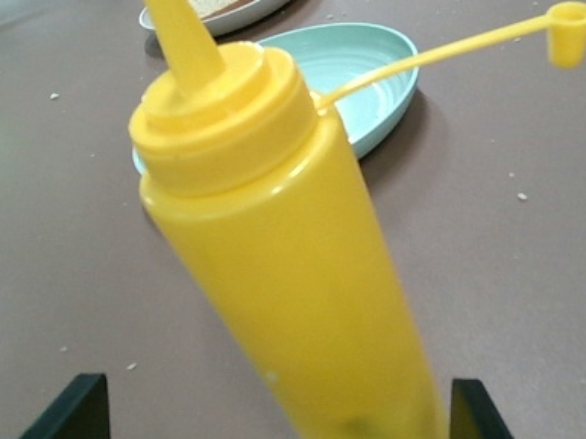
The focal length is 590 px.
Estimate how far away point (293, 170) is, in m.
0.11
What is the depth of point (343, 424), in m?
0.15
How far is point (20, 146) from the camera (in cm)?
52.2
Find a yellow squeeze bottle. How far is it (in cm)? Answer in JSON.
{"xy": [254, 190], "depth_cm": 10.9}
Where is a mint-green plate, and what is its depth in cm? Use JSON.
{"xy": [331, 53], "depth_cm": 44.9}
